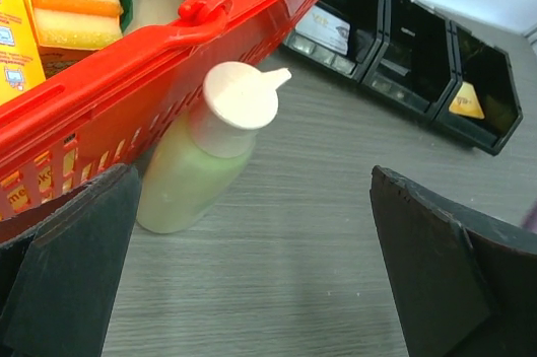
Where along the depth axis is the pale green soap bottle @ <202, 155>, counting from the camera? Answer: The depth is 25.5 centimeters.
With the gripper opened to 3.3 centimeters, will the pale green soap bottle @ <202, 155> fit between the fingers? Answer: No
